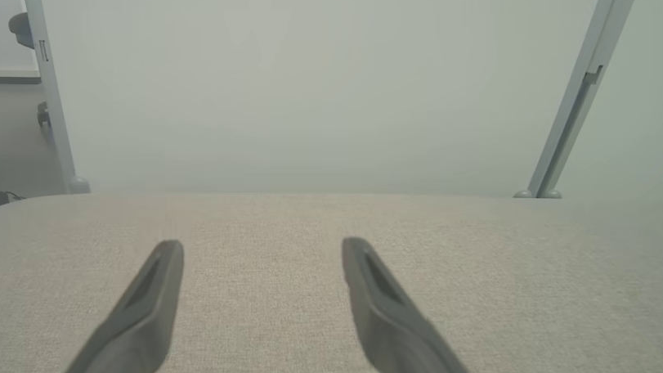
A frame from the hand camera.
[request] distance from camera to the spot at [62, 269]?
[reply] 12.7 inches.
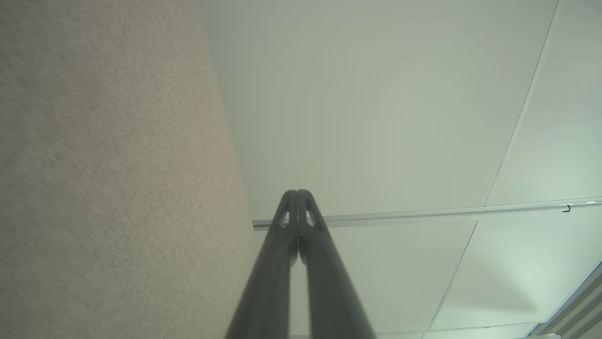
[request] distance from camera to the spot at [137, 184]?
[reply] 7.2 inches.
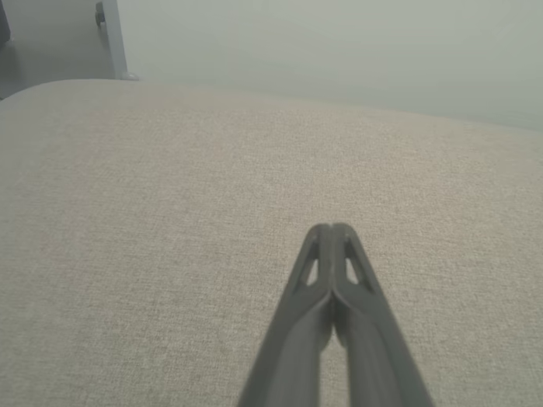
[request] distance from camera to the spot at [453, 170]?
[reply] 13.8 inches.
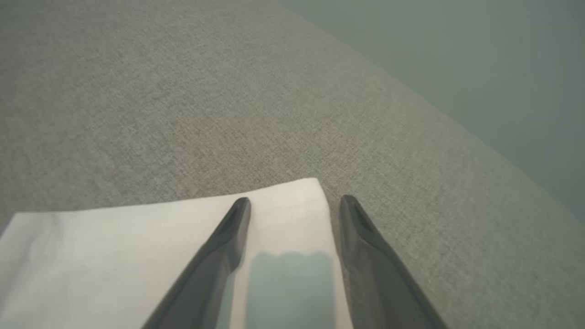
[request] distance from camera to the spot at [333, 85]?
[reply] 6.5 inches.
